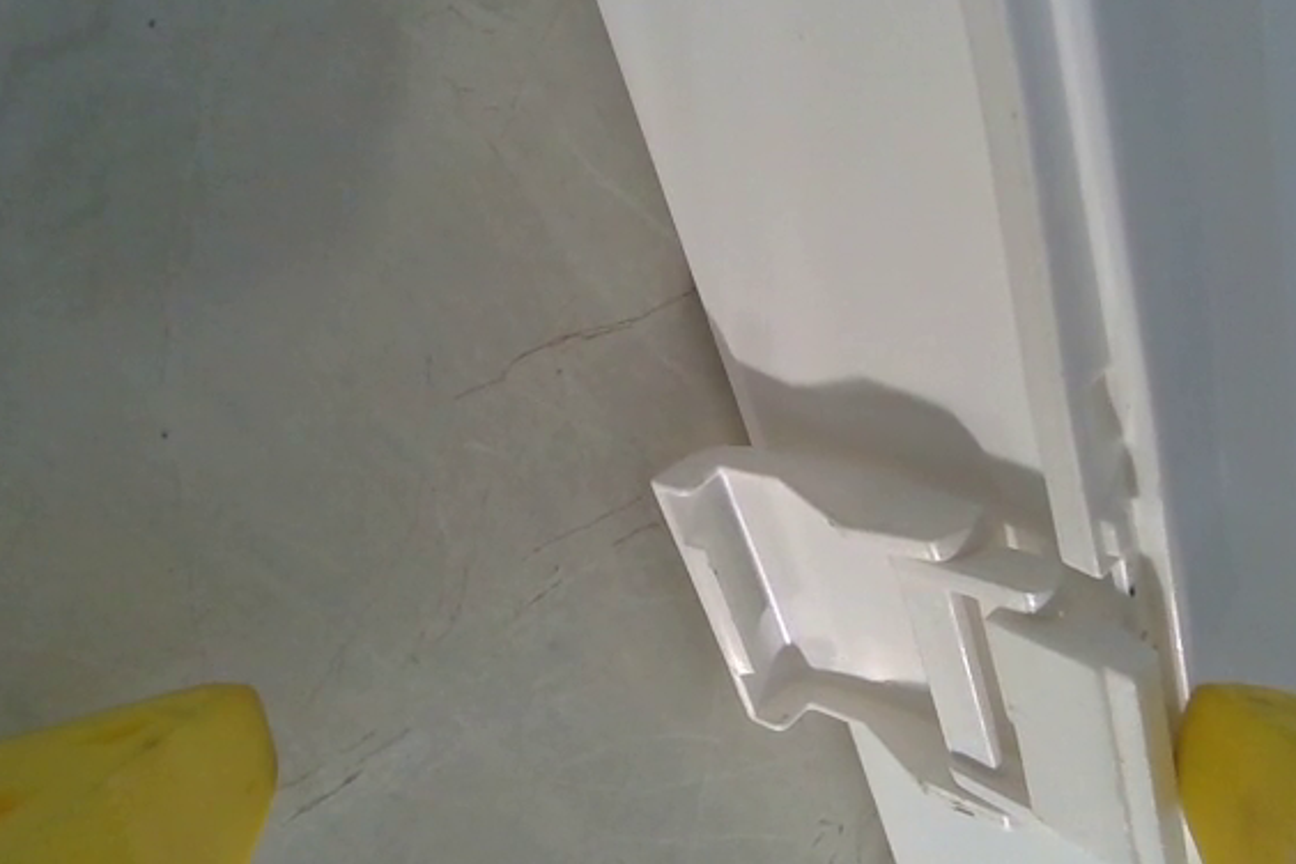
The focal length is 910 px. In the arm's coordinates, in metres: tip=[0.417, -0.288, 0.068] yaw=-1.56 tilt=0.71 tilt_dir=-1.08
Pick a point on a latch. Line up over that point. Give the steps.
Latch: at (798, 596)
Where the gripper would land: (532, 607)
Error right in the image ≈ 0.031 m
Error up in the image ≈ 0.001 m
Image right, in the arm's axes = (cos(yaw), sin(yaw)) = (cos(-1.56), sin(-1.56)) = (0.011, -1.000)
Image up, in the arm's axes = (-sin(yaw), cos(yaw)) = (1.000, 0.011)
Move = error right * image right + error up * image up = 0.031 * (0.011, -1.000) + 0.001 * (1.000, 0.011) = (0.001, -0.031) m
Target = tip + move = (0.417, -0.288) + (0.001, -0.031) = (0.418, -0.319) m
Length of the move = sqrt(0.001^2 + (-0.031)^2) = 0.031 m
Lined up before moving (within 0.02 m)? 0.031 >= 0.02, so no
